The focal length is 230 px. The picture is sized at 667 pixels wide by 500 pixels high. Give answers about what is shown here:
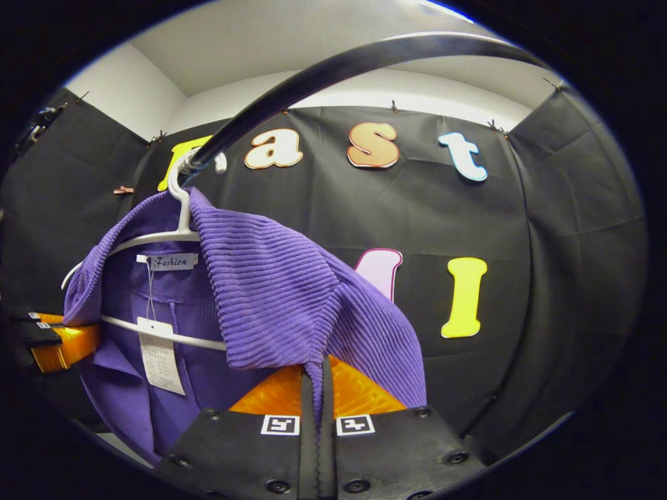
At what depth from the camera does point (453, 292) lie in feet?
2.13

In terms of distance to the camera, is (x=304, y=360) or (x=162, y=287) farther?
(x=162, y=287)

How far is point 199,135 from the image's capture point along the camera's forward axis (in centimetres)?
81.5

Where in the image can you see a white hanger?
(176, 232)

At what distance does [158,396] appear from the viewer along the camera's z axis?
0.13m

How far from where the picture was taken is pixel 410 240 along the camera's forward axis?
68.5 cm

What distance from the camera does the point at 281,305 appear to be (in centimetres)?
12.3

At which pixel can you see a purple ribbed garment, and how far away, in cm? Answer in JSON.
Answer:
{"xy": [281, 291], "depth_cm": 12.8}

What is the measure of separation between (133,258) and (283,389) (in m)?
0.20

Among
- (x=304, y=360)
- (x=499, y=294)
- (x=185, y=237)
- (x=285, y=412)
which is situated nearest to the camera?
(x=285, y=412)

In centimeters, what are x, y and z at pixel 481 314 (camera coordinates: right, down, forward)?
(52.7, 25.2, 62.9)

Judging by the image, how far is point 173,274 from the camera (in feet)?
0.53

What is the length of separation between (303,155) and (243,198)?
0.933 ft

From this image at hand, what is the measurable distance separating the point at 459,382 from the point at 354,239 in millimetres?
708

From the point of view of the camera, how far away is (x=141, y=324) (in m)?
0.14

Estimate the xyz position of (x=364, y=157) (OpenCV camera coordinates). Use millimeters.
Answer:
(117, -384, 747)

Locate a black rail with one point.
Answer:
(315, 76)

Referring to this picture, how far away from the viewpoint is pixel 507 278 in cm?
64.8

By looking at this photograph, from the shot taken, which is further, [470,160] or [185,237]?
[470,160]

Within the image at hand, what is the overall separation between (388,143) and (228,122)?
2.595 ft
